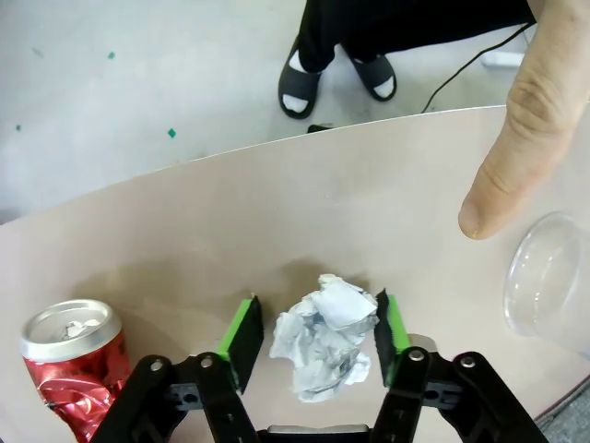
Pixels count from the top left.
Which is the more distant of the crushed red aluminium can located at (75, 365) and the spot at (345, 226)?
The spot at (345, 226)
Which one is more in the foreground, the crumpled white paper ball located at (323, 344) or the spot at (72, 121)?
The crumpled white paper ball located at (323, 344)
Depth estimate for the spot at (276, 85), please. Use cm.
95.7 centimeters
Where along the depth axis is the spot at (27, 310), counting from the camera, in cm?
13.4 centimeters
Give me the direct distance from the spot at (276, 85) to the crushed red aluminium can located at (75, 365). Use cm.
98.3 centimeters
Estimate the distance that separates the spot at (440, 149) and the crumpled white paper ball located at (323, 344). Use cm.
10.8 centimeters
